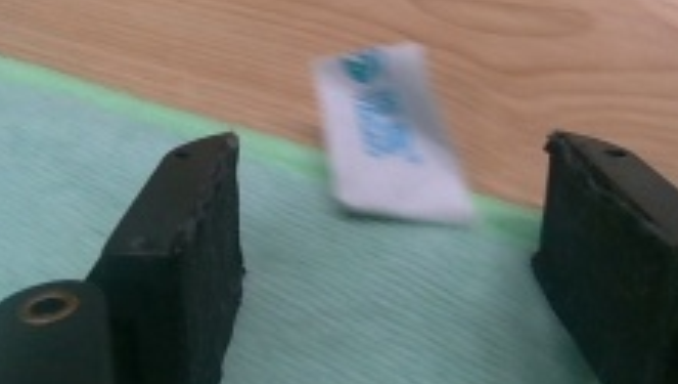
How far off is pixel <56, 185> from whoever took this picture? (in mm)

approximately 127 millimeters

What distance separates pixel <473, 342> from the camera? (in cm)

approximately 10.5 centimeters

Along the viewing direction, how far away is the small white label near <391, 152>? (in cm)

approximately 12.2 centimeters

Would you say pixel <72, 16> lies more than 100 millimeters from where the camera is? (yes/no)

yes

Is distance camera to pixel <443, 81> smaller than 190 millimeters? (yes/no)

yes

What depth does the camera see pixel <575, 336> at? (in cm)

approximately 9.7 centimeters

